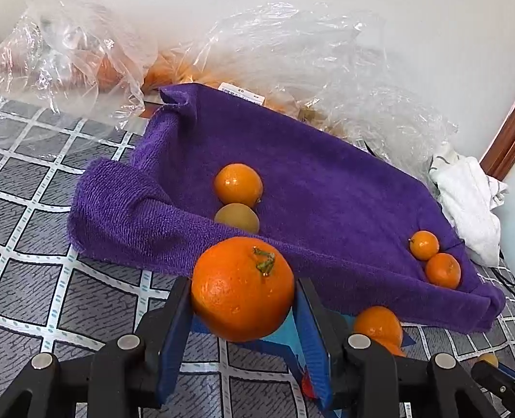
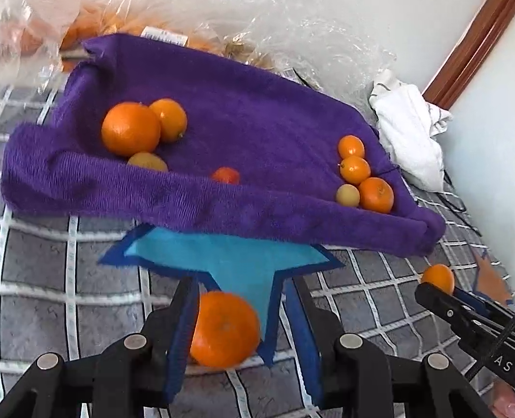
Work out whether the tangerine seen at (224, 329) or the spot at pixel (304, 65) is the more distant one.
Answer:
spot at pixel (304, 65)
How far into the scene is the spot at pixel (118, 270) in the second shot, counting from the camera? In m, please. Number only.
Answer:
0.149
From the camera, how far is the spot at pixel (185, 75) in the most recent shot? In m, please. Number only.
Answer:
0.292
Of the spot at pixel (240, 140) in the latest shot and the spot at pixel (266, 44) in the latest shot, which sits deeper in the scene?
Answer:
spot at pixel (266, 44) in the latest shot
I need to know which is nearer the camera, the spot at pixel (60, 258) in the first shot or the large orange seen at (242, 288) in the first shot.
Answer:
large orange seen at (242, 288) in the first shot
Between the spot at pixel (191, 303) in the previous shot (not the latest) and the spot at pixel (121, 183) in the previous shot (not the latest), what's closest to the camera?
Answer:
spot at pixel (191, 303) in the previous shot (not the latest)
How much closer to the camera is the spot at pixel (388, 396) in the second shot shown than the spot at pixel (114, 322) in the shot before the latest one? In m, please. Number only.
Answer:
0.071
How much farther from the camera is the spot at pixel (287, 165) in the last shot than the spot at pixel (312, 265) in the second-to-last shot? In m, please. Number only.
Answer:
0.114
